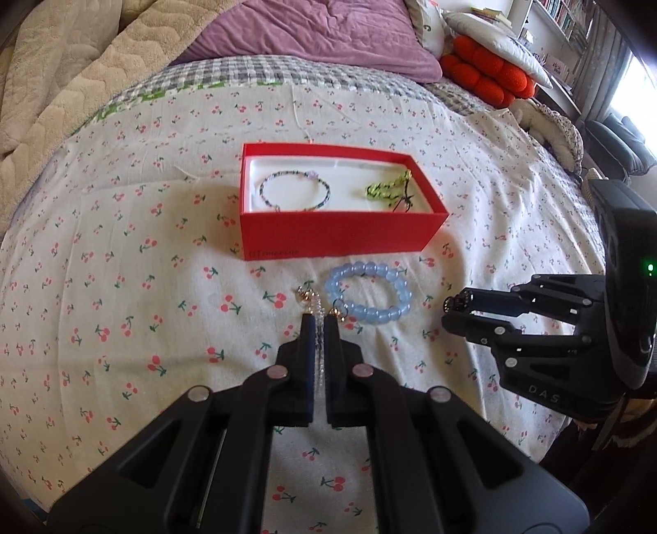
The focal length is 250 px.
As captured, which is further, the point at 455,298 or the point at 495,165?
the point at 495,165

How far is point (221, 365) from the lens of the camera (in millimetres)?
154

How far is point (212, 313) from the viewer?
6.72 inches

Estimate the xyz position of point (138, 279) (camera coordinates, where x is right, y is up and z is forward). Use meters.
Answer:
(-0.149, -0.017, 0.172)

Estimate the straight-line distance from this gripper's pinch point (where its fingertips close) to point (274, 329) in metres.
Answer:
0.061

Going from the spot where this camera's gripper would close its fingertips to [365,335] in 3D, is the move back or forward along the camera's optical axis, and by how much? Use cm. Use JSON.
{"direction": "forward", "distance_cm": 5.9}

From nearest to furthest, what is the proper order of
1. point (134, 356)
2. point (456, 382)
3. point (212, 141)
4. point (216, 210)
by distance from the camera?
point (134, 356) < point (456, 382) < point (216, 210) < point (212, 141)

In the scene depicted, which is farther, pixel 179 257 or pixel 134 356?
pixel 179 257

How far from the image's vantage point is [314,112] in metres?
0.349

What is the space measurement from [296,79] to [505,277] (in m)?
0.442

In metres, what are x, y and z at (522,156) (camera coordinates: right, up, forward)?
(0.479, 0.240, 0.409)

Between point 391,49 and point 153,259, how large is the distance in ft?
2.513

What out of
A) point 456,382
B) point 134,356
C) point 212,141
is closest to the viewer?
point 134,356

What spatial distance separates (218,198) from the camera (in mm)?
228

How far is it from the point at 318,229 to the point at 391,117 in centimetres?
33.8

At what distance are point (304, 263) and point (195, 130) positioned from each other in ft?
0.824

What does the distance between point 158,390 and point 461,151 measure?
543 millimetres

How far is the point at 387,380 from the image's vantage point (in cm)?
7.3

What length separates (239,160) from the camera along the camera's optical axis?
266 millimetres

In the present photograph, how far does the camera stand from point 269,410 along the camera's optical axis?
6.4 centimetres

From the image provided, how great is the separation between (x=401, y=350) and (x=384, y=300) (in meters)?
0.046

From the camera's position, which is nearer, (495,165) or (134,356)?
(134,356)

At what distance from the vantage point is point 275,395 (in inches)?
2.78

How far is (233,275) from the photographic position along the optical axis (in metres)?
0.192

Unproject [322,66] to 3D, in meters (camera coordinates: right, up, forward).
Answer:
(0.010, 0.415, 0.430)

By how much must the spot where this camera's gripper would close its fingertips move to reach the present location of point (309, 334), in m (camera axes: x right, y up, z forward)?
(-0.003, 0.004, -0.032)

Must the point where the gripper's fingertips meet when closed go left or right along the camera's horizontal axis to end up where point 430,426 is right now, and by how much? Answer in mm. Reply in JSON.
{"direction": "right", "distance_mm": 33}
